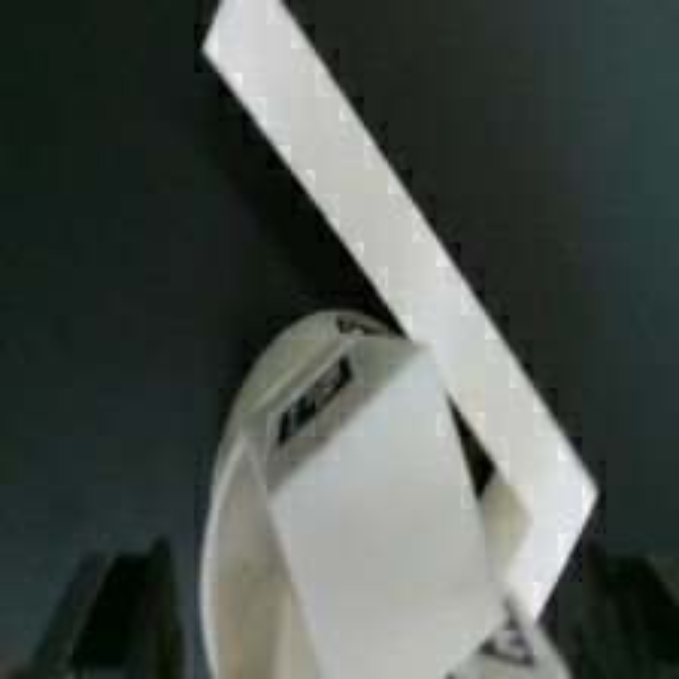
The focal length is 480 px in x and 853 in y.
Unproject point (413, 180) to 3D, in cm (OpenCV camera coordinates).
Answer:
(2.7, -3.4, 18.7)

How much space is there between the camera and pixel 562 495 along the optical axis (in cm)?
18.5

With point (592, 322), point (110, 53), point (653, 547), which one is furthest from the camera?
point (653, 547)

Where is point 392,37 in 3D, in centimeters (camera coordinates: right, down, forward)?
(1.8, -6.2, 17.8)

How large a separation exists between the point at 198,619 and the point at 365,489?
0.137 metres

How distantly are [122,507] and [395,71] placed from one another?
142mm

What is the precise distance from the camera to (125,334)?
17.8 cm

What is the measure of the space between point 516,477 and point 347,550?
0.109m

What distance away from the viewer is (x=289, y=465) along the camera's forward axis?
0.091m

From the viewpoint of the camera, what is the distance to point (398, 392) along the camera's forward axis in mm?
90

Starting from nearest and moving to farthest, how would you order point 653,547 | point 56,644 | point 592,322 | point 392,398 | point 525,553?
point 56,644
point 392,398
point 525,553
point 592,322
point 653,547

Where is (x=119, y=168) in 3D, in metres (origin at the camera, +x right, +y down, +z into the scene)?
(-0.079, -0.033, 0.169)

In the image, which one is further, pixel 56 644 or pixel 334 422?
pixel 334 422

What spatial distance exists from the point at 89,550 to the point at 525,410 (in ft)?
0.558

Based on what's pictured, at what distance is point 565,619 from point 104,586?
0.727 feet

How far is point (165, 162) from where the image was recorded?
17.1cm

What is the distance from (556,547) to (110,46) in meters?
0.193

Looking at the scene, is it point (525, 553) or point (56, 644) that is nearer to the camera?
point (56, 644)

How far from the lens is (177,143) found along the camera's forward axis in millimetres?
171

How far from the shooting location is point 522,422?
6.97 inches

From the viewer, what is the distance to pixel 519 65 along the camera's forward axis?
0.614 feet

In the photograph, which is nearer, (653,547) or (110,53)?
(110,53)

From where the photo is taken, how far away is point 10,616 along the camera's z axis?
7.39 inches
